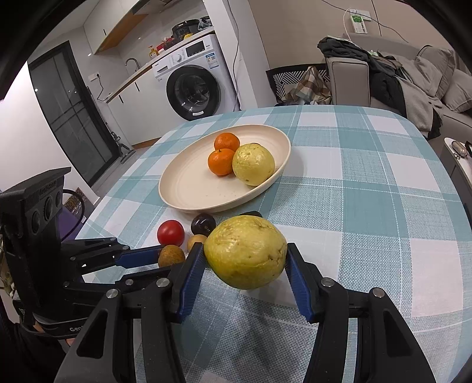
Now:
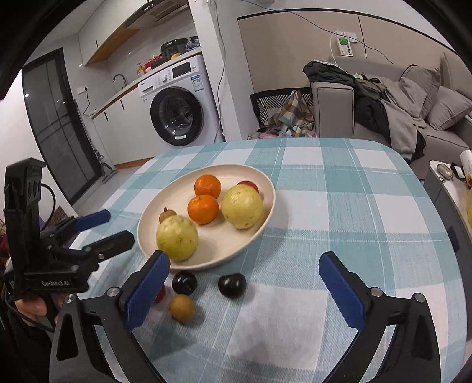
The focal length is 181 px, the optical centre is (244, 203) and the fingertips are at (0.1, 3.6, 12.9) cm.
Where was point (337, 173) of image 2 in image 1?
[349, 134]
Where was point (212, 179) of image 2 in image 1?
[232, 136]
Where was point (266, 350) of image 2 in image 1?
[279, 288]
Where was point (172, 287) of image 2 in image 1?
[191, 228]
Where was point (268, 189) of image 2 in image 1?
[285, 145]
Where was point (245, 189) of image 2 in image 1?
[257, 148]
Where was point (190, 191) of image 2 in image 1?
[210, 150]
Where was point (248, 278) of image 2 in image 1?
[266, 219]
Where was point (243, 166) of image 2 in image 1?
[261, 125]
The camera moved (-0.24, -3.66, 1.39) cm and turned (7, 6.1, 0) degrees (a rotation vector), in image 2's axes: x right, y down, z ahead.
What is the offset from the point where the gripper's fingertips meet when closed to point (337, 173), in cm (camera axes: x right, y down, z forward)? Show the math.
In image 1: (349, 134)
Lens distortion: too large to triangulate
Depth by eye ≈ 27.4 cm
Right of the camera ≈ 15.7 cm
Down from the camera ≈ -5.1 cm
Offset = (right, down, depth) - fingertips = (15.7, -5.1, 27.4) - (0.1, 3.6, 12.9) = (15.6, -8.7, 14.5) cm
Between the fingers? no
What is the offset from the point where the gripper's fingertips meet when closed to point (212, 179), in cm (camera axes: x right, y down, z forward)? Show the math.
In image 1: (232, 136)
Lens distortion: too large to triangulate
Depth by eye ≈ 26.2 cm
Right of the camera = (x - centre x) · depth / focal length = (212 - 244) · 26.2 / 181 = -4.6 cm
Down from the camera = (y - centre y) · depth / focal length = (179 - 203) · 26.2 / 181 = -3.5 cm
Offset = (right, down, depth) - fingertips = (-4.6, -3.5, 26.2) - (0.1, 3.6, 12.9) = (-4.7, -7.1, 13.3) cm
Between the fingers? no
